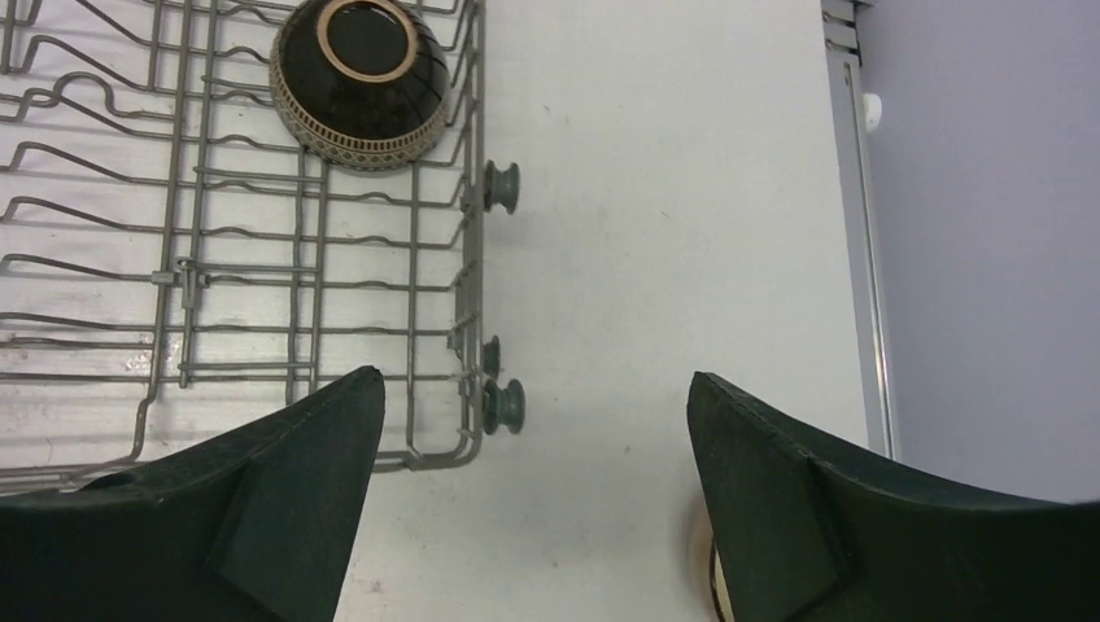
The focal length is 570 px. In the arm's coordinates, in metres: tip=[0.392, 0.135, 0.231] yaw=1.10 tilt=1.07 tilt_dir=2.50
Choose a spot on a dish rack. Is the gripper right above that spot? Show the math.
Dish rack: at (227, 268)
Spot straight below the gripper: (437, 395)
Offset right in the image ≈ -0.127 m
Offset up in the image ≈ 0.072 m
Image right, in the arm's axes = (cos(yaw), sin(yaw)) = (cos(1.10), sin(1.10)) = (0.454, 0.891)
Image up, in the arm's axes = (-sin(yaw), cos(yaw)) = (-0.891, 0.454)
Move = offset right × image right + offset up × image up = -0.127 × (0.454, 0.891) + 0.072 × (-0.891, 0.454) = (-0.122, -0.080) m
New position = tip + move = (0.392, 0.135) + (-0.122, -0.080) = (0.270, 0.055) m
Length of the move = √((-0.122)² + (-0.080)²) = 0.146 m
Lined up (within 0.02 m)? 0.146 ≥ 0.02, so no
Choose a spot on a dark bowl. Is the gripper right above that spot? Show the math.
Dark bowl: at (361, 83)
Spot straight below the gripper: (437, 395)
Offset right in the image ≈ -0.056 m
Offset up in the image ≈ 0.169 m
Image right, in the arm's axes = (cos(yaw), sin(yaw)) = (cos(1.10), sin(1.10)) = (0.454, 0.891)
Image up, in the arm's axes = (-sin(yaw), cos(yaw)) = (-0.891, 0.454)
Move = offset right × image right + offset up × image up = -0.056 × (0.454, 0.891) + 0.169 × (-0.891, 0.454) = (-0.176, 0.027) m
New position = tip + move = (0.392, 0.135) + (-0.176, 0.027) = (0.216, 0.162) m
Length of the move = √((-0.176)² + 0.027²) = 0.178 m
Lined up (within 0.02 m)? 0.178 ≥ 0.02, so no
